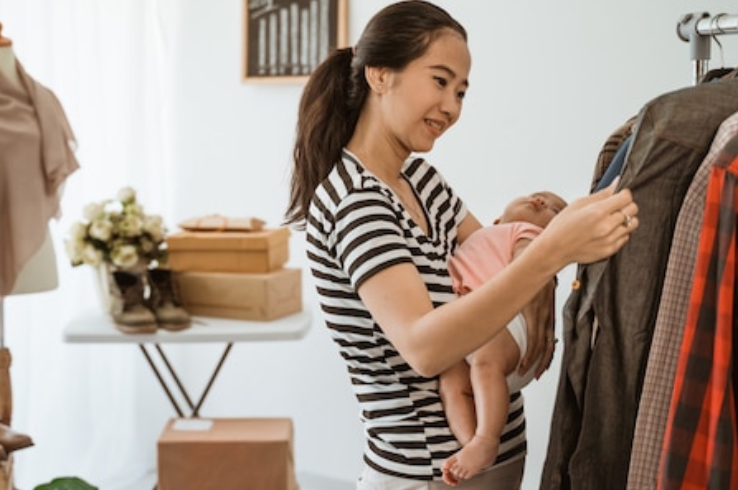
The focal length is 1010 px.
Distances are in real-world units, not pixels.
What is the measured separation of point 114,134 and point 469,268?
2.44 m

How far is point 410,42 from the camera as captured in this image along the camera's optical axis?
1544 mm

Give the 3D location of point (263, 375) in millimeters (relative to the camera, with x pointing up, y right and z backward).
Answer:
(-513, -416, -3983)

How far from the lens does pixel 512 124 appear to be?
3.40 m

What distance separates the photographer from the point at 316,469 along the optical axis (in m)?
3.91

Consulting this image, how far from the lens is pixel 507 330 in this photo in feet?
5.36

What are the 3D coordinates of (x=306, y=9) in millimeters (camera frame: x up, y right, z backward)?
(863, -229, -3669)

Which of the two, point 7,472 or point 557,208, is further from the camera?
point 7,472

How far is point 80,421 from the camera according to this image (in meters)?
3.72

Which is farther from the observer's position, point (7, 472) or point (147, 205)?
point (147, 205)

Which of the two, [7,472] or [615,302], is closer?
[615,302]

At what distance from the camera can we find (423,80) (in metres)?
1.55

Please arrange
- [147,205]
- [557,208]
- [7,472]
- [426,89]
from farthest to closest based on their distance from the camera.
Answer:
[147,205], [7,472], [557,208], [426,89]

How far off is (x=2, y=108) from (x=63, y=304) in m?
1.06

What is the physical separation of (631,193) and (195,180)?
287 cm

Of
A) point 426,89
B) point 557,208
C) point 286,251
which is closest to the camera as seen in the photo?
point 426,89

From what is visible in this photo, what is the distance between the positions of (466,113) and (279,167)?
79cm

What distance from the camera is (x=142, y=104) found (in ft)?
12.7

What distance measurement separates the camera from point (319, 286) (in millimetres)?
1597

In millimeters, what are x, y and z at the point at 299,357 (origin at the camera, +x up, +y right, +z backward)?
(-431, -267, -3898)

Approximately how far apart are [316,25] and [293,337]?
4.22ft

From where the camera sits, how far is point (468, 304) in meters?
1.36

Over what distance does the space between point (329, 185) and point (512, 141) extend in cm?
195
